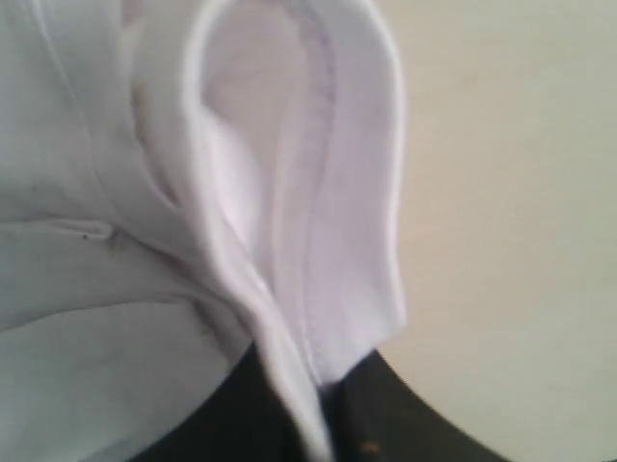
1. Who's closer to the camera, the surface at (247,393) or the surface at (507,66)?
surface at (247,393)
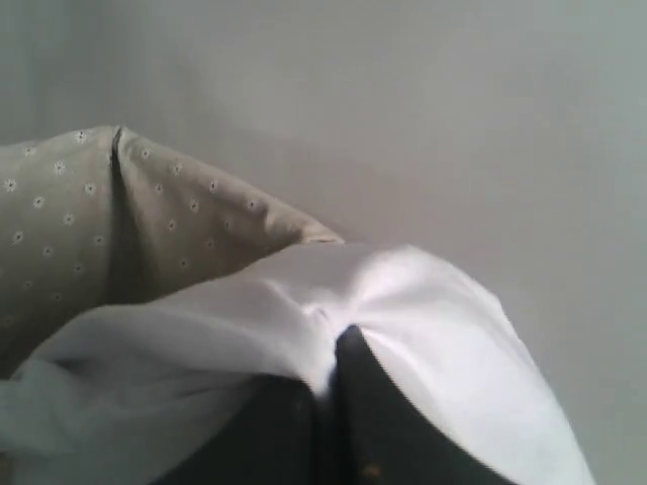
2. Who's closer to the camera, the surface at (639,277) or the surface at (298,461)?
surface at (298,461)
